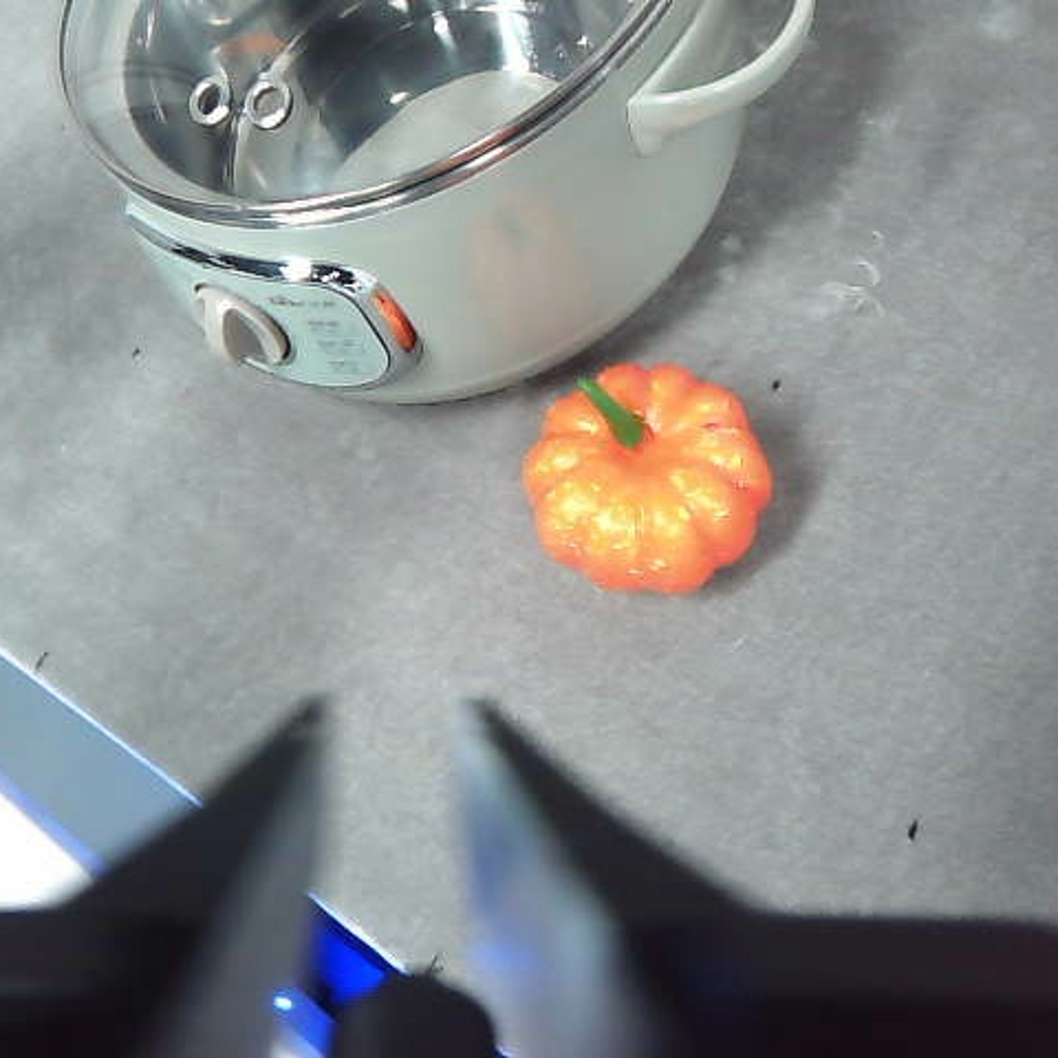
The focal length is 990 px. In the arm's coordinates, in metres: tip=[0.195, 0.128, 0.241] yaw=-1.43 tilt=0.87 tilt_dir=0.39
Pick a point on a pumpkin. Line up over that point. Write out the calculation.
Pumpkin: pixel (644, 477)
Going straight down, the gripper lands at: (586, 905)
Gap right in the picture ≈ 0.036 m
Gap up in the picture ≈ 0.125 m
Picture right, in the arm's axes = (cos(yaw), sin(yaw)) = (cos(-1.43), sin(-1.43)) = (0.140, -0.990)
Picture up, in the arm's axes = (-sin(yaw), cos(yaw)) = (0.990, 0.140)
Move = gap right × picture right + gap up × picture up = 0.036 × (0.140, -0.990) + 0.125 × (0.990, 0.140) = (0.129, -0.018) m
New position = tip + move = (0.195, 0.128) + (0.129, -0.018) = (0.324, 0.110) m
Distance to move = √(0.129² + (-0.018)²) = 0.130 m
Lined up to begin with (within 0.02 m)? 0.130 ≥ 0.02, so no
